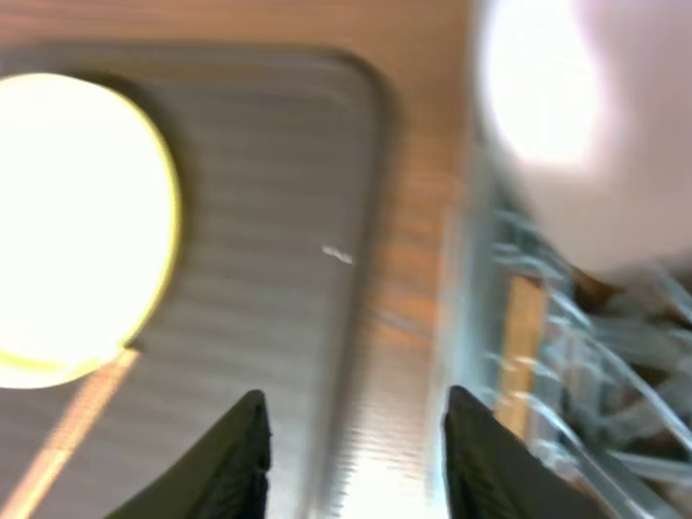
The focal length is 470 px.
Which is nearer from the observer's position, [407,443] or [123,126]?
[407,443]

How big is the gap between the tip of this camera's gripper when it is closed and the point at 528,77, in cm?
11.2

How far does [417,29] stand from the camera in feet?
0.856

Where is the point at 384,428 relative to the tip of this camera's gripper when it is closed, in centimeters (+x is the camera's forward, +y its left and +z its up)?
(14.6, -2.0, -5.3)

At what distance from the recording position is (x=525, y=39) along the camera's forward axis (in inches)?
5.42

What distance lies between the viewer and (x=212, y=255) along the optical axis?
27.2cm

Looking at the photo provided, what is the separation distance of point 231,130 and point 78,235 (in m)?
0.118

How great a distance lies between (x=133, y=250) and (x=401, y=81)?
7.28 inches

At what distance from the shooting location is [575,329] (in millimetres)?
213

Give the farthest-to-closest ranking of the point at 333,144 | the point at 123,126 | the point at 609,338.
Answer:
the point at 123,126
the point at 333,144
the point at 609,338

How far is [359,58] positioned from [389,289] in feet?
0.434

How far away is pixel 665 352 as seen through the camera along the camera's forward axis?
0.205 metres

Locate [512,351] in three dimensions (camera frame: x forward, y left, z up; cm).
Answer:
(21.8, -7.8, -4.3)

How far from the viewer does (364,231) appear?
254mm

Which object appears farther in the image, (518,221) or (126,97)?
(126,97)

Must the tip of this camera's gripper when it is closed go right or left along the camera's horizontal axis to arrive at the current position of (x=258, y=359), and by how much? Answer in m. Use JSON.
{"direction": "left", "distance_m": 0.048}

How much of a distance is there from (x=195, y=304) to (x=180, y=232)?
44 millimetres

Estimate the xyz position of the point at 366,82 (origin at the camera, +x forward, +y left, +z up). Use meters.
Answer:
(0.263, -0.012, 0.099)

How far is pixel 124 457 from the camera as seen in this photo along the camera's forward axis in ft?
0.889

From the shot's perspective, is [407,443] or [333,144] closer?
[407,443]

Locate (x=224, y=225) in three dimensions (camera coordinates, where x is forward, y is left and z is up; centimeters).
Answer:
(27.3, 7.1, 2.0)

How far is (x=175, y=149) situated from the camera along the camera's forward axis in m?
0.285

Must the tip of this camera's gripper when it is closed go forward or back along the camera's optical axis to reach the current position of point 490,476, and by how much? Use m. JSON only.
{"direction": "back", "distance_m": 0.032}

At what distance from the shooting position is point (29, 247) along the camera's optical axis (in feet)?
0.979

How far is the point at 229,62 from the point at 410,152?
125mm

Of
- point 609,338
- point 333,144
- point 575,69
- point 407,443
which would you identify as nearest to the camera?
point 575,69

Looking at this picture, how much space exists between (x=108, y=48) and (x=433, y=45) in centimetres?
20.8
